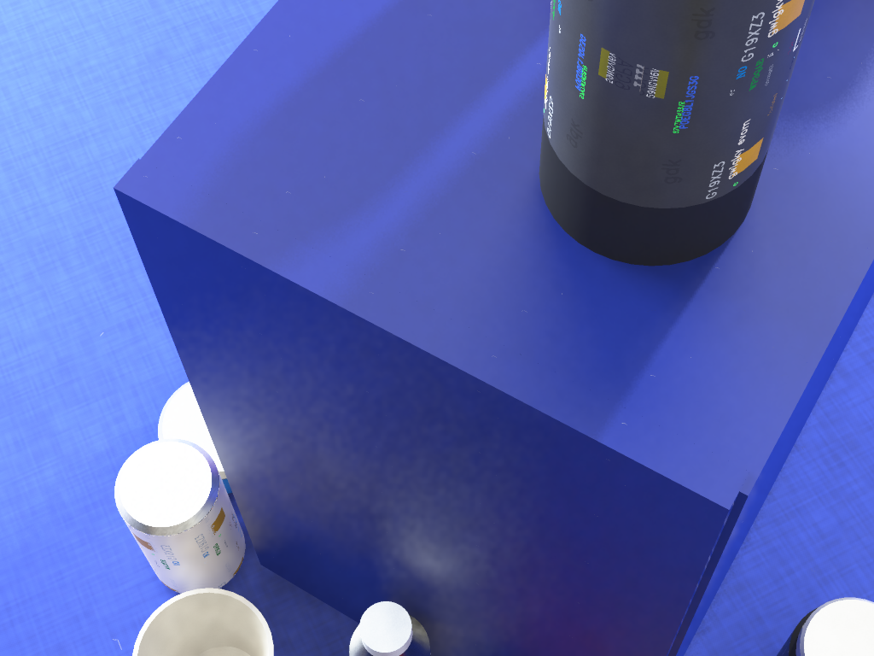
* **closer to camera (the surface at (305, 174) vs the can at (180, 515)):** the surface at (305, 174)
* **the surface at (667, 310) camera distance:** 531 millimeters
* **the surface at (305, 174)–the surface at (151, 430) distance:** 492 millimeters
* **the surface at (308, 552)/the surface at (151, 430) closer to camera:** the surface at (308, 552)
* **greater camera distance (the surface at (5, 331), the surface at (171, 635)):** the surface at (5, 331)
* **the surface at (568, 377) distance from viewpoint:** 517 millimeters
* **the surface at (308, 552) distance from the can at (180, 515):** 83 millimeters
